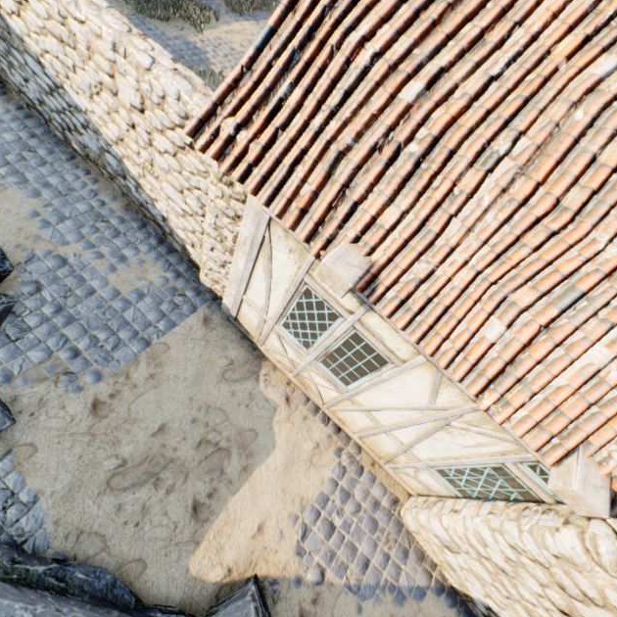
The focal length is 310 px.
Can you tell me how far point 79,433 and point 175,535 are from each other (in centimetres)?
186

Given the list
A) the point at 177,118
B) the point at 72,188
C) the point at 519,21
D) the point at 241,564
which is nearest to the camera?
the point at 519,21

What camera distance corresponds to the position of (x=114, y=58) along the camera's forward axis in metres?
3.90

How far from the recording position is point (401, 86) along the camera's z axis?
2905 mm

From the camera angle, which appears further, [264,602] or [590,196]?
[264,602]

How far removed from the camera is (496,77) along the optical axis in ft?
9.12

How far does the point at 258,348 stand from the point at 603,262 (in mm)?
4671

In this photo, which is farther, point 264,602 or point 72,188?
point 72,188

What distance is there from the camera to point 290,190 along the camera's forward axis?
314cm

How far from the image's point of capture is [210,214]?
433 cm

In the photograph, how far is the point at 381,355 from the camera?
369 cm

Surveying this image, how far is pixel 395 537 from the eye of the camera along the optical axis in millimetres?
5006

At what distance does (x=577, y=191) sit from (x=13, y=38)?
8182 mm

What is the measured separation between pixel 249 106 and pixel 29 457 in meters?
4.94

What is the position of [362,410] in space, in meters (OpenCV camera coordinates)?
(0.82, 1.53, 4.69)

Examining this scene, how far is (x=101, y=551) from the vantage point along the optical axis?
150 inches

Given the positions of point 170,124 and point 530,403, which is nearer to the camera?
point 530,403

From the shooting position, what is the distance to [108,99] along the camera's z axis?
14.8 feet

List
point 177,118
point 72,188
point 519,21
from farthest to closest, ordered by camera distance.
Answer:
point 72,188
point 177,118
point 519,21

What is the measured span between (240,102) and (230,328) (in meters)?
3.56

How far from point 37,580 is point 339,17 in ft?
21.4

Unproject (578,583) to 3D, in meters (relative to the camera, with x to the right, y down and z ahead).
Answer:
(2.62, 2.67, 3.04)

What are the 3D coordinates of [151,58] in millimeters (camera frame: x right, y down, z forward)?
(-1821, -2903, 3629)
